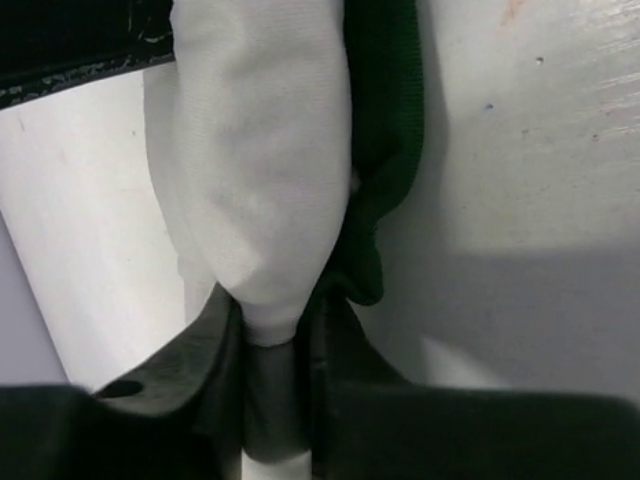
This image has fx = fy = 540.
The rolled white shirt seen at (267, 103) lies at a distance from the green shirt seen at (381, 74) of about 2.9 cm.
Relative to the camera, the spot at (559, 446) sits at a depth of 3.2 cm.
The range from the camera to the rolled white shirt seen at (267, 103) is 11.2 cm.
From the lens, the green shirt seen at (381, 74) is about 12.2 cm away.
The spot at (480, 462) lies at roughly 3.1 cm from the camera.
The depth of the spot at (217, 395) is 7.1 cm.
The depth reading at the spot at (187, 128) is 11.8 cm.
